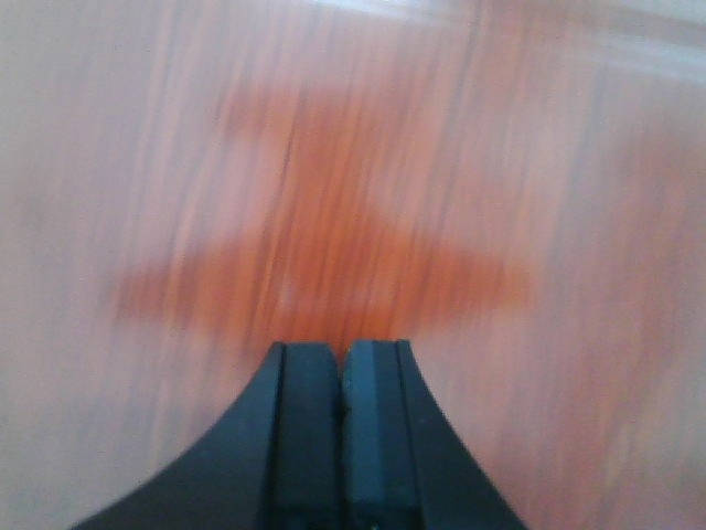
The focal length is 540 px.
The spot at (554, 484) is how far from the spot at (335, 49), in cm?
roughly 13.2 cm
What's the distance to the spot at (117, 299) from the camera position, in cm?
roughly 14.2 cm
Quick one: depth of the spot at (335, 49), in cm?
roughly 13.3 cm
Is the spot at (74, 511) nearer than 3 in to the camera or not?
no
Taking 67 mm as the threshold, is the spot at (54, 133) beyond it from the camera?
yes
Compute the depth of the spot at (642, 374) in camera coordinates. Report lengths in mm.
roughly 148 mm
